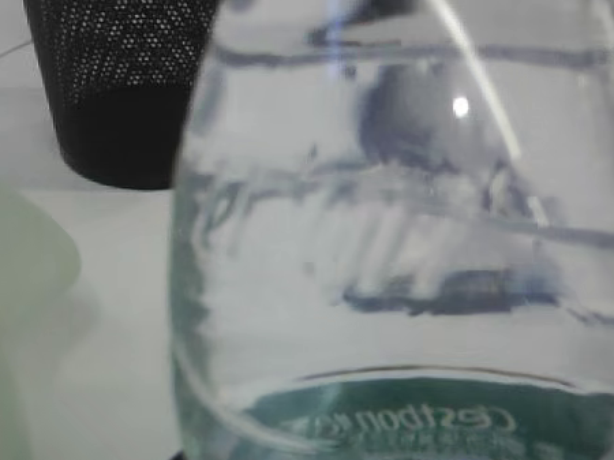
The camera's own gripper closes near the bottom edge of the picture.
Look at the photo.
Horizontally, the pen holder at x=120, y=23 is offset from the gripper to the left.
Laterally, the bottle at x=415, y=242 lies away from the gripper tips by 0.2 centimeters right.
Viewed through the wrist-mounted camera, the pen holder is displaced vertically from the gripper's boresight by 6.6 centimeters up.
